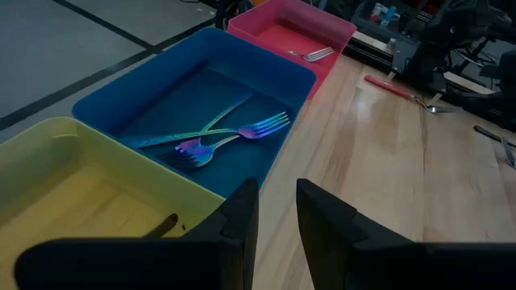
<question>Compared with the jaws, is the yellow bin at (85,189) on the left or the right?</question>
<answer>Hmm, left.</answer>
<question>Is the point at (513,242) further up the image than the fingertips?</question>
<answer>No.</answer>
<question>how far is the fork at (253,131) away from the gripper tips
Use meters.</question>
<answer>0.240 meters away.</answer>
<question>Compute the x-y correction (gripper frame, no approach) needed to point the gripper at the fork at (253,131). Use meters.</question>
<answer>Aligning the claw with the fork at (253,131) in the gripper's own frame takes 0.019 meters left and 0.043 meters down.</answer>
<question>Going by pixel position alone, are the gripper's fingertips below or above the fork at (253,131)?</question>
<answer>In the image, the gripper's fingertips are below the fork at (253,131).</answer>
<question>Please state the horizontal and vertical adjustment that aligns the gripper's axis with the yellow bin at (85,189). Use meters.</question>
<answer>Move the gripper 0.180 meters left and 0.069 meters down.</answer>
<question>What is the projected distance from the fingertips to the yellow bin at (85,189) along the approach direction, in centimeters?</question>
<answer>Looks like 12.5 centimeters.</answer>
